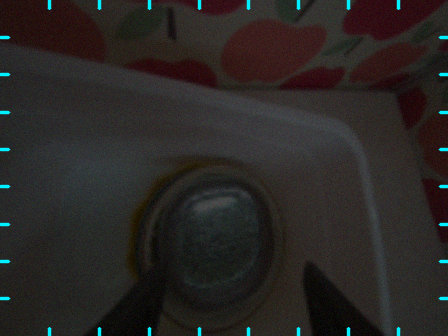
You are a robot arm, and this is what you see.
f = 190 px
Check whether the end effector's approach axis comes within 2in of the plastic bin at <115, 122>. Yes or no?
no
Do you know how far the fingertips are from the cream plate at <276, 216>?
7.0in
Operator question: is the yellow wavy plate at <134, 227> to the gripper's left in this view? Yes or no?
yes
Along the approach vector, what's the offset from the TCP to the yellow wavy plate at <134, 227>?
4.5in
